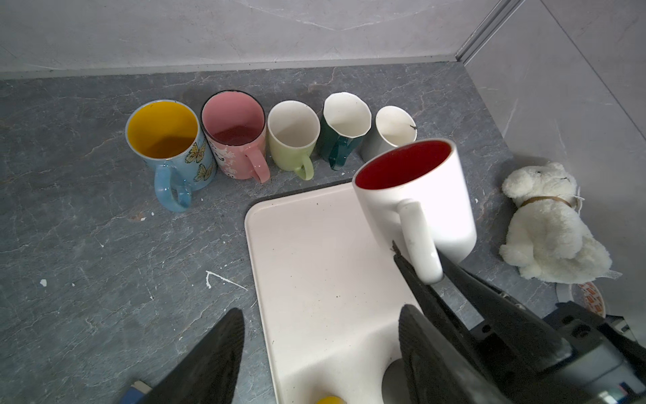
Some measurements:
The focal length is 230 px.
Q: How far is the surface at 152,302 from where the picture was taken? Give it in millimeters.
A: 322
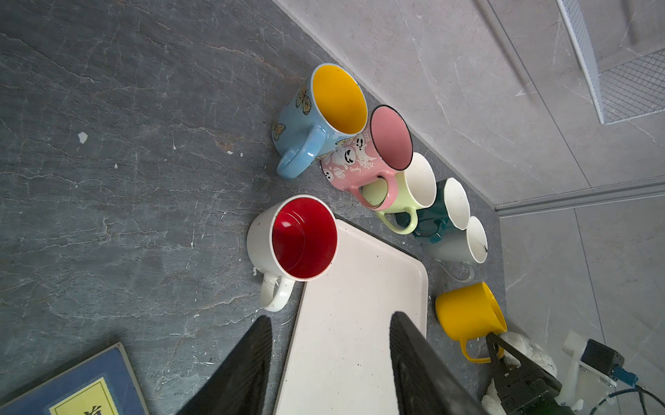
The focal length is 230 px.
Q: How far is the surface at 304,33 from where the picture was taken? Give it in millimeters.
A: 420
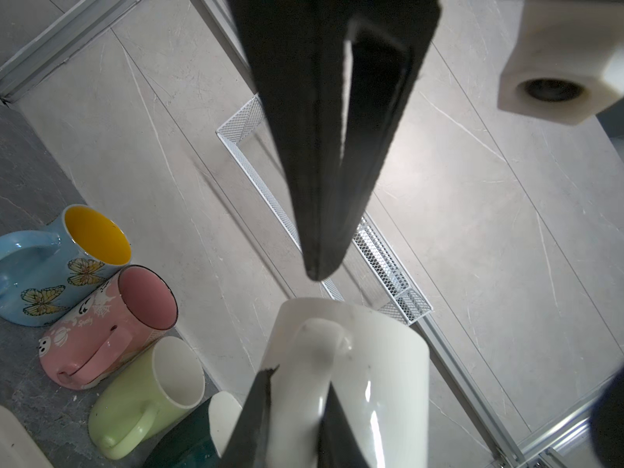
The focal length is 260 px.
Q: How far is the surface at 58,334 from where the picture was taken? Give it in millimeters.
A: 260
